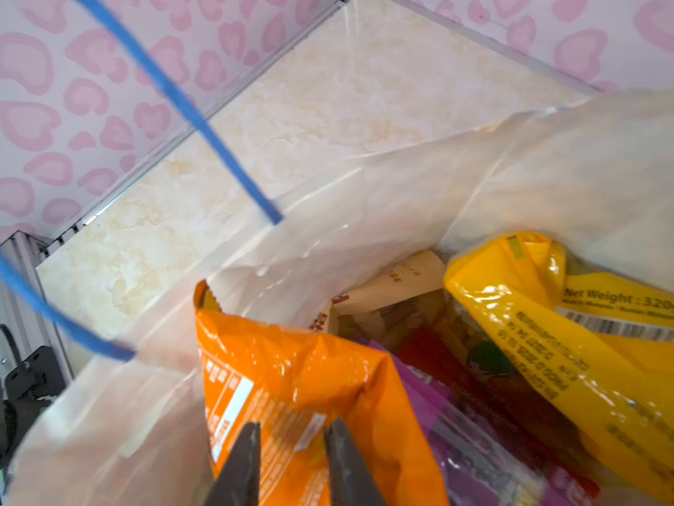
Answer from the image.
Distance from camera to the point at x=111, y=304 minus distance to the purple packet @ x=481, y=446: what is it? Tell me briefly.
237 millimeters farther.
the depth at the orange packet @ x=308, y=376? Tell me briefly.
About 107 millimeters.
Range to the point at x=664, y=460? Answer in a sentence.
It's roughly 132 millimeters from the lens.
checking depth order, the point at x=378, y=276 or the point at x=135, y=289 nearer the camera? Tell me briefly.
Should be the point at x=378, y=276.
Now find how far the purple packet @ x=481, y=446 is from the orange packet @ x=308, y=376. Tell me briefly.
About 111 millimeters, straight-line.
